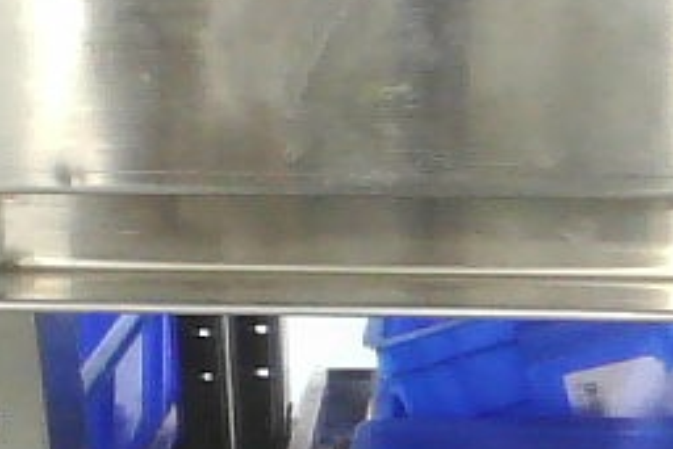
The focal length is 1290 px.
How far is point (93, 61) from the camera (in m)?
0.300
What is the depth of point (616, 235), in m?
0.335
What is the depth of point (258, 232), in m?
0.342
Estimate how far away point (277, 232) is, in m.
0.342
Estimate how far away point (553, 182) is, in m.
0.301
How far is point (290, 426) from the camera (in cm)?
127.9
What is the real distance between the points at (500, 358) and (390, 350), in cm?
8.2
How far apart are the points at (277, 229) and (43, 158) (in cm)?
6.6
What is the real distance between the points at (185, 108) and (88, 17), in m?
0.030
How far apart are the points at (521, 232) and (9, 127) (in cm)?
13.1
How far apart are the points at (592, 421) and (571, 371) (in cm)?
4.0
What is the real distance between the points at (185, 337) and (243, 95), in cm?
97.1
